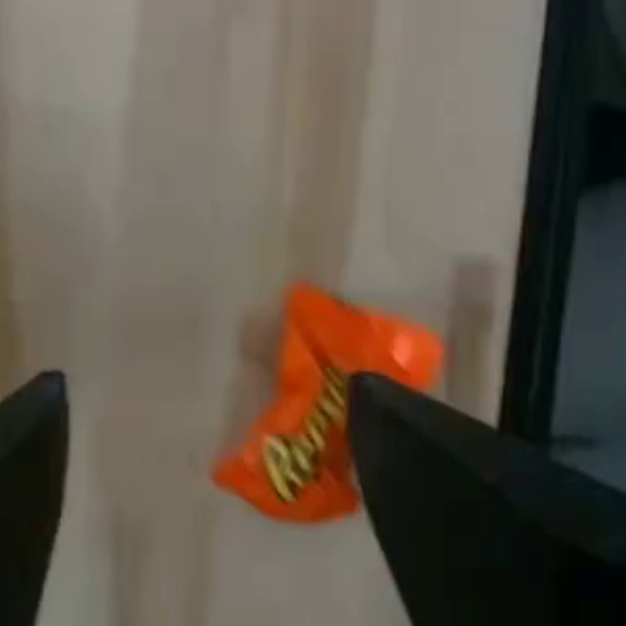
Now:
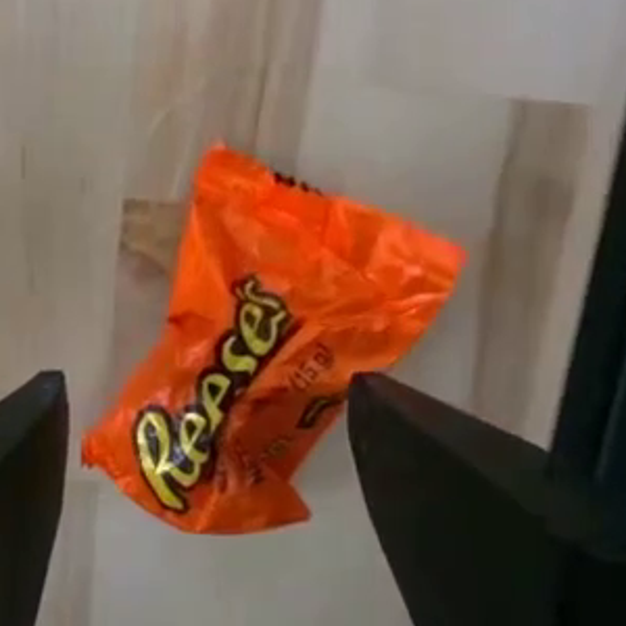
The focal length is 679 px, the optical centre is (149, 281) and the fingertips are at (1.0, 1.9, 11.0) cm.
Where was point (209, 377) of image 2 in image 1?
[312, 418]
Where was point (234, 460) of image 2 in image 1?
[328, 469]
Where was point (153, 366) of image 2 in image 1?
[271, 414]
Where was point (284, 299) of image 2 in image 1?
[347, 371]
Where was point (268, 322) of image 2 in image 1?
[342, 384]
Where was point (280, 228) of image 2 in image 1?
[342, 331]
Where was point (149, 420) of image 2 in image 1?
[273, 446]
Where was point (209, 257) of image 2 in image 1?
[305, 348]
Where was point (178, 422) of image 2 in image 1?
[295, 446]
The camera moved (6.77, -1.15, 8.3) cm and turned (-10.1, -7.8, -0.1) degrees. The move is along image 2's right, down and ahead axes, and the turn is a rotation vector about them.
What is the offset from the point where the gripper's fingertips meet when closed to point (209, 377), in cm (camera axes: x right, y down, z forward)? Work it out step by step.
Match in image 1: (312, 418)
Lens distortion: small
Corrected for the turn = (312, 418) rotated by (10.1, 7.8, 0.1) degrees = (409, 300)
Disparity in x = 409 − 209 = 200 px
Pixels from centre = 409 − 149 = 260 px
Depth = (focal length × move right − pixels from centre × move ahead) / disparity = (679 × 6.77 − 260 × 8.3) / 200 = (4596.83 − 2158) / 200 = 2438.83 / 200 = 12.2 cm
Right of the camera = (x − centre x) × depth / focal length = (209 − 149) × 12.2 / 679 = 1.1 cm
Down from the camera = (y − centre y) × depth / focal length = (377 − 281) × 12.2 / 679 = 1.7 cm
From the fingertips = (right, down, depth) − fingertips = (1.1, 1.7, 12.2) − (1.0, 1.9, 11.0) = (0.1, -0.2, 1.2) cm
Between the fingers? maybe
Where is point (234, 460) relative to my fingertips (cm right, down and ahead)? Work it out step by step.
Match in image 1: (328, 469)
Lens distortion: small
Corrected for the turn = (328, 469) rotated by (10.1, 7.8, 0.1) degrees = (423, 351)
Disparity in x = 423 − 234 = 189 px
Pixels from centre = 423 − 149 = 274 px
Depth = (focal length × move right − pixels from centre × move ahead) / disparity = (679 × 6.77 − 274 × 8.3) / 189 = (4596.83 − 2274.2) / 189 = 2322.63 / 189 = 12.3 cm
Right of the camera = (x − centre x) × depth / focal length = (234 − 149) × 12.3 / 679 = 1.5 cm
Down from the camera = (y − centre y) × depth / focal length = (460 − 281) × 12.3 / 679 = 3.2 cm
From the fingertips = (right, down, depth) − fingertips = (1.5, 3.2, 12.3) − (1.0, 1.9, 11.0) = (0.5, 1.3, 1.3) cm
Between the fingers? maybe
